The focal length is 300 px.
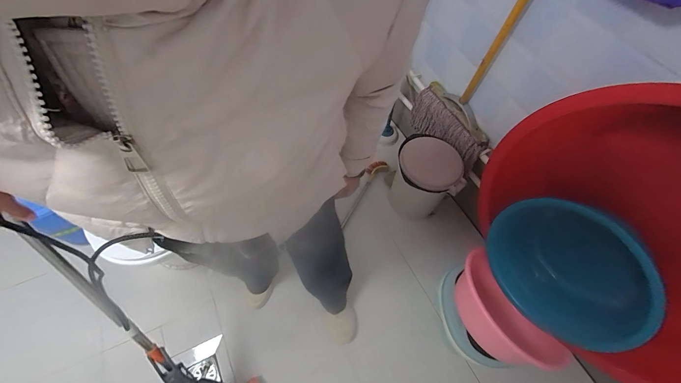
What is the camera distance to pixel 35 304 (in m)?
1.226

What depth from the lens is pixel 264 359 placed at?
1075 millimetres

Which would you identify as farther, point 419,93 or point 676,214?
point 419,93

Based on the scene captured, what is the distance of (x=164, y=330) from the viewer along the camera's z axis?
109.8 centimetres

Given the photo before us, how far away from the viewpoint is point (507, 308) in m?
0.964

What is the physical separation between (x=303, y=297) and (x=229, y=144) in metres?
1.088

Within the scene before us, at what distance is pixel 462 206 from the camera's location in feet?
4.410

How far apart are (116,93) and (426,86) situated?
4.287 ft

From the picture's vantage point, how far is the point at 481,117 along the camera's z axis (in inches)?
43.59

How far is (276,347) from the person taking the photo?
1103mm

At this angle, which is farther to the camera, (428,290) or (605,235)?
(428,290)

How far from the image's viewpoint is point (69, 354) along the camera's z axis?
1199mm

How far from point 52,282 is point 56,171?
159.8 cm

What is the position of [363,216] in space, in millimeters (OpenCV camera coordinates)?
(108, 117, 1396)

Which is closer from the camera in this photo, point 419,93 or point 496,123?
point 496,123

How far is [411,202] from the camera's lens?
138.9 centimetres

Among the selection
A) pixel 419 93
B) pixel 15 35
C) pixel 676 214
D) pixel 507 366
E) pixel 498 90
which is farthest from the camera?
pixel 419 93

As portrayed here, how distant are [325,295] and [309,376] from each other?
1.187 feet

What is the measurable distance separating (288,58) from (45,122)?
115 mm

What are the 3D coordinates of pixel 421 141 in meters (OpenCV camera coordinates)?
(0.332, -0.204, 1.211)

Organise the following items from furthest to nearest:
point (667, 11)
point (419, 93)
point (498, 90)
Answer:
point (419, 93)
point (498, 90)
point (667, 11)

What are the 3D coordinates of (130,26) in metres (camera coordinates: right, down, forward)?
(-0.093, -0.073, 0.131)

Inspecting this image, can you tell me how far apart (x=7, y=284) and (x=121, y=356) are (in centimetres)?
64.4
